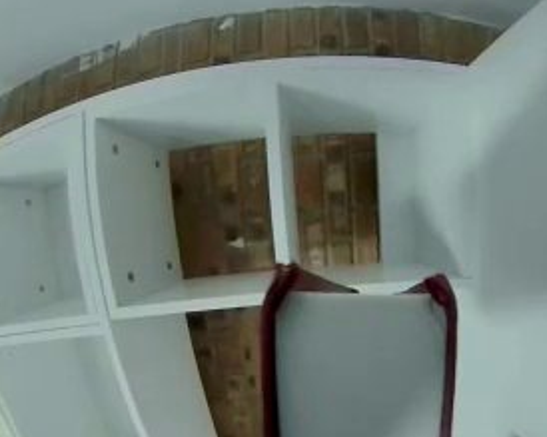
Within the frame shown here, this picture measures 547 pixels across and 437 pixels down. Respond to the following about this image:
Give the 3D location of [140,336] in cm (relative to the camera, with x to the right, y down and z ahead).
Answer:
(-22.4, 17.6, 47.3)

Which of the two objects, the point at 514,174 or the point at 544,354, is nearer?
the point at 544,354

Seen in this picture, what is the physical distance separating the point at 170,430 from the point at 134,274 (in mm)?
281

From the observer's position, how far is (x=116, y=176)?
1.507 feet

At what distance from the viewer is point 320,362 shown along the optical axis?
0.204 feet

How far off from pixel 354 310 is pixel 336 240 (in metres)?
0.614

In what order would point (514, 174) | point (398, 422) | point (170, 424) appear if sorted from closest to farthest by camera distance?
point (398, 422) → point (514, 174) → point (170, 424)

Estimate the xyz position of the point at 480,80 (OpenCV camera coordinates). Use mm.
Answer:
(236, -189, 326)

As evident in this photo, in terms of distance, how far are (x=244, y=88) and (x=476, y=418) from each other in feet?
1.762

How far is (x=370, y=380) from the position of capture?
58mm

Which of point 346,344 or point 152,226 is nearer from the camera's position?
point 346,344

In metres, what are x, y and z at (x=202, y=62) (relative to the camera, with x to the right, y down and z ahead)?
(-0.170, -0.357, 0.724)

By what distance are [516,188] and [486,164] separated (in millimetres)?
69

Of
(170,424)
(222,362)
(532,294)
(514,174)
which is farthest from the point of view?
(222,362)

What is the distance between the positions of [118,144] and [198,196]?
10.04 inches

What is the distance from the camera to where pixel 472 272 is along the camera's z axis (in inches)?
13.12

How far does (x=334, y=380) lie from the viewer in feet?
0.197

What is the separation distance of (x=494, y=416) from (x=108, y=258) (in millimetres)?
546

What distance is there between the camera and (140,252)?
1.620 ft

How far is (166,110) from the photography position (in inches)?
17.30

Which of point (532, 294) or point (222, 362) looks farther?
point (222, 362)

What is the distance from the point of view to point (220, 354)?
69.5 cm

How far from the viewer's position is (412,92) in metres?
0.398
